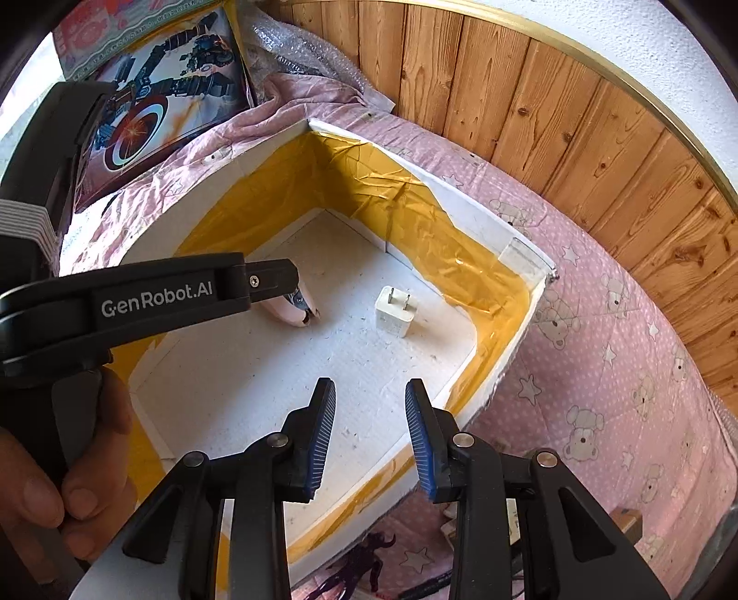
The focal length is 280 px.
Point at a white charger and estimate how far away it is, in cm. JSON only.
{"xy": [395, 309], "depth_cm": 21.5}
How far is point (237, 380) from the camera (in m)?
0.230
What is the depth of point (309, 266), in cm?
27.5
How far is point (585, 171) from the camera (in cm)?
25.1
